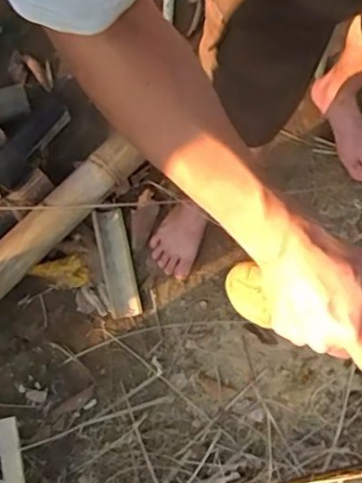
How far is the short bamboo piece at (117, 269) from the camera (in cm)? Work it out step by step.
Edges: (106, 210), (127, 317)
True size ≈ 23.3 cm
Size in the image = √((127 − 106)² + (317 − 210)²) = 109 px
Focal length ≈ 570 px
Distance = focal length × true size ÷ size in the image = 570 × 23.3 ÷ 109 = 121.8 cm
